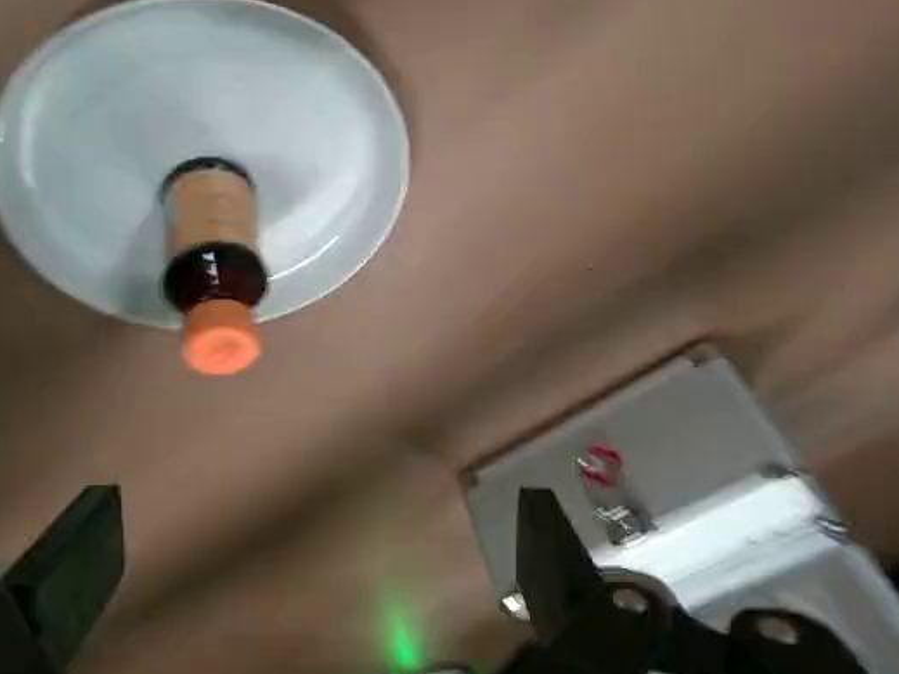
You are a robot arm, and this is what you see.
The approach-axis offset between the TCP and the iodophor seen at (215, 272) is 116 millimeters.
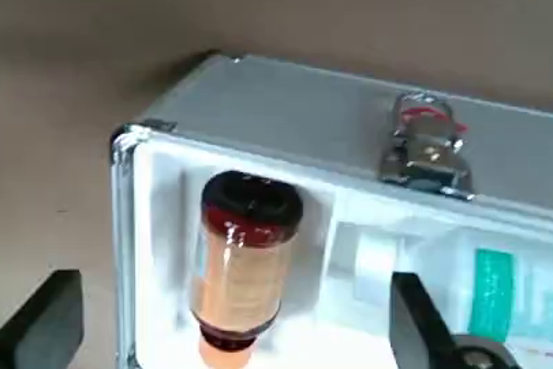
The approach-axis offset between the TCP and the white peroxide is 36 millimeters.
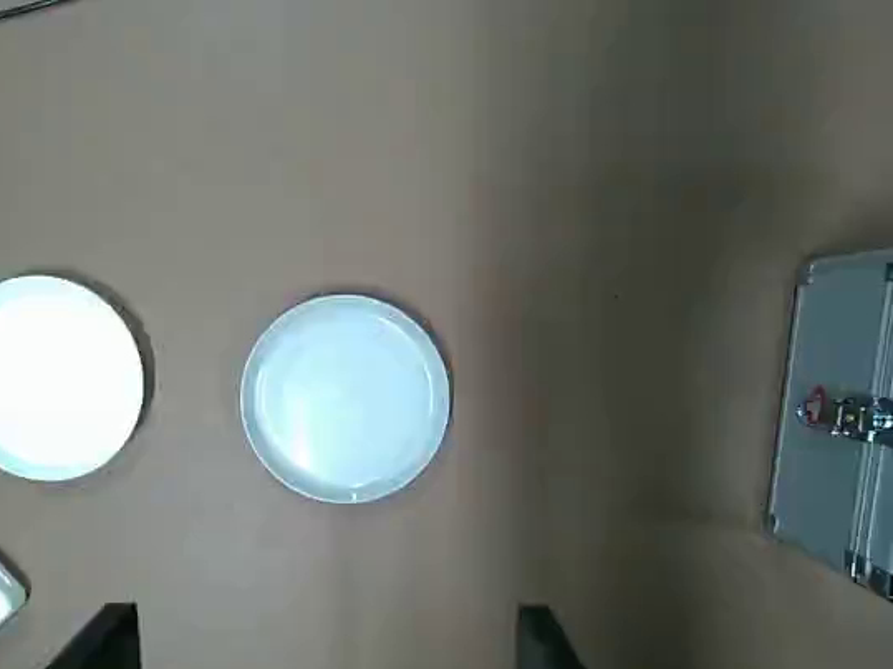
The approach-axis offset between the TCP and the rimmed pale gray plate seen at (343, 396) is 427 millimeters.
